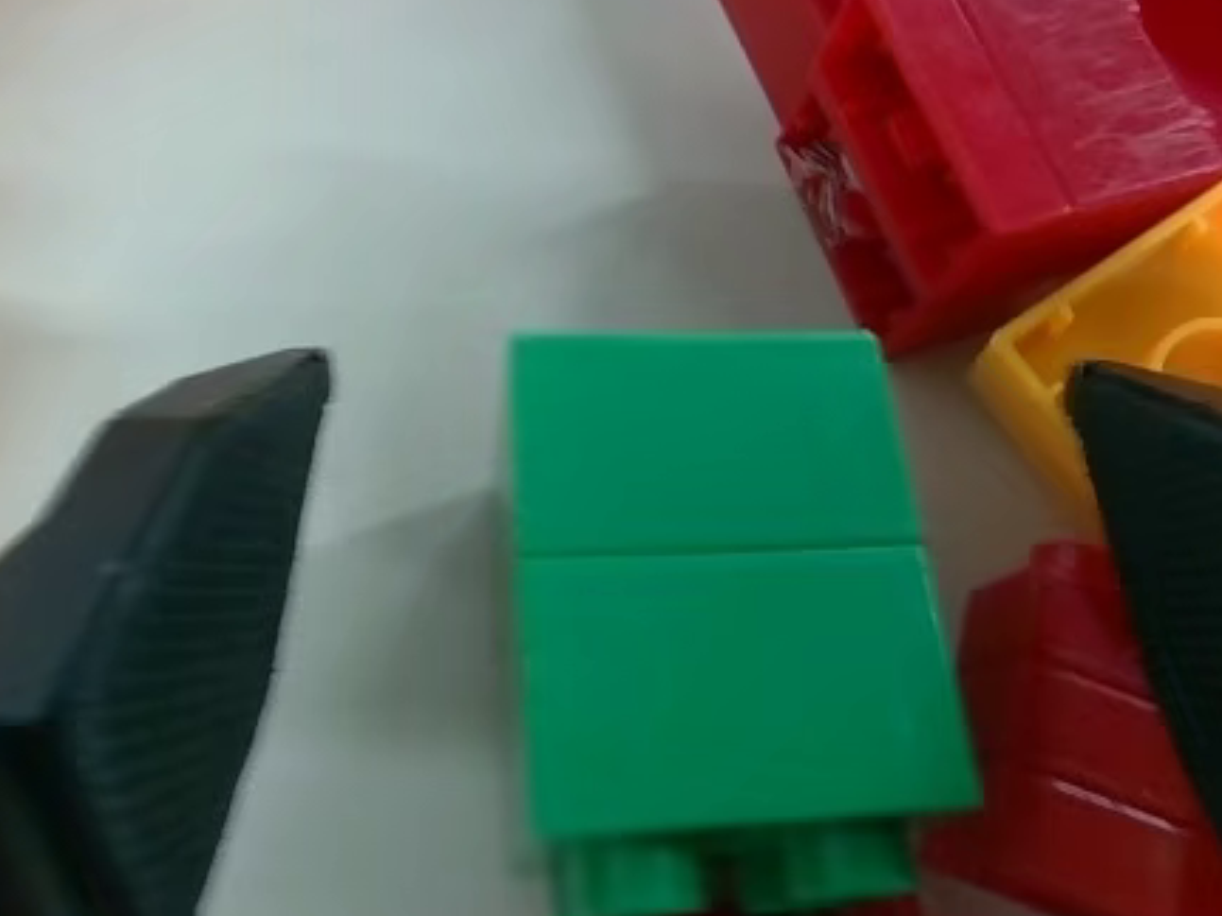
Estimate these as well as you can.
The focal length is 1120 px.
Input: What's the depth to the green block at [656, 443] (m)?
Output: Around 0.092 metres.
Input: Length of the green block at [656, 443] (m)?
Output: 0.032 metres.
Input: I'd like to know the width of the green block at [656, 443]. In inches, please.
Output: My estimate is 0.7 inches.
